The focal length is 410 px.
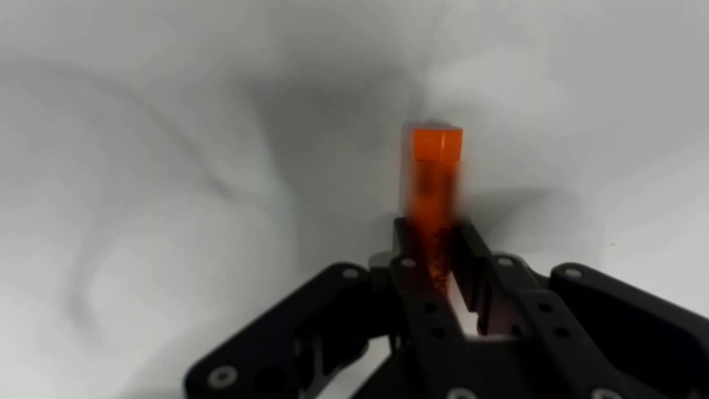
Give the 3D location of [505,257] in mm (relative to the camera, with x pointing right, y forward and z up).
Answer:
(47, 130, -18)

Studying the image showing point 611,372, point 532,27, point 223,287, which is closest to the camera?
point 611,372

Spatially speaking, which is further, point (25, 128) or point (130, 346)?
point (130, 346)

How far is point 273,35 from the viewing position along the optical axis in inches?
5.98

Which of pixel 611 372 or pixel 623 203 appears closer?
pixel 611 372

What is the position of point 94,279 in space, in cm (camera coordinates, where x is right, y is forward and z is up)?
(-11.6, 18.0, -3.5)

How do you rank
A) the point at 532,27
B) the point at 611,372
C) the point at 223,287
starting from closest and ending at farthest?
the point at 611,372 → the point at 532,27 → the point at 223,287

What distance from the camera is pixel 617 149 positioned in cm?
16.3

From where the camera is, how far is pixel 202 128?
0.162 meters

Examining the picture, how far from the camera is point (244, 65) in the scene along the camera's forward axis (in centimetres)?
15.5

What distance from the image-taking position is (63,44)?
0.153m

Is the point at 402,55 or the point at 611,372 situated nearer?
the point at 611,372

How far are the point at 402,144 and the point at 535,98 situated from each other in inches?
2.12

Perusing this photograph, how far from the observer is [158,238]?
175 mm

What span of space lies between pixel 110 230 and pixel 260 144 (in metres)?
0.076

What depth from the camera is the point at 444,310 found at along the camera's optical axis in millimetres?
96

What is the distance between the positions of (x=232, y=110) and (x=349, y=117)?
4.6 cm

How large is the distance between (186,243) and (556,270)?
14.4 cm

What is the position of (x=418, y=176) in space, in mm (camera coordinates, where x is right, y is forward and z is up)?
(23, 153, 9)

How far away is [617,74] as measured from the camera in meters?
0.154

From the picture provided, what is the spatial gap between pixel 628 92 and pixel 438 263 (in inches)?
3.85

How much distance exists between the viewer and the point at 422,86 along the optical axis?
0.157m

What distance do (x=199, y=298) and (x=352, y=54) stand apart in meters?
0.125
